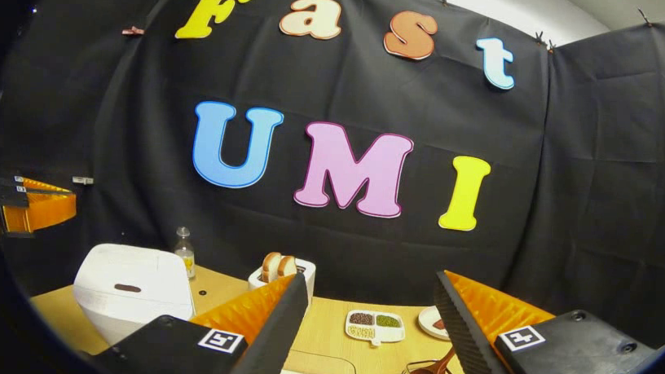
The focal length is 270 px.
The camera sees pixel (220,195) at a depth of 87 centimeters.
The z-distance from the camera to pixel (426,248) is 88 centimeters.
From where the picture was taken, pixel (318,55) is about 84 centimeters away.
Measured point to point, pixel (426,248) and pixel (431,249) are 2 centimeters apart.
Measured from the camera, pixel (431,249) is 88 centimeters away.
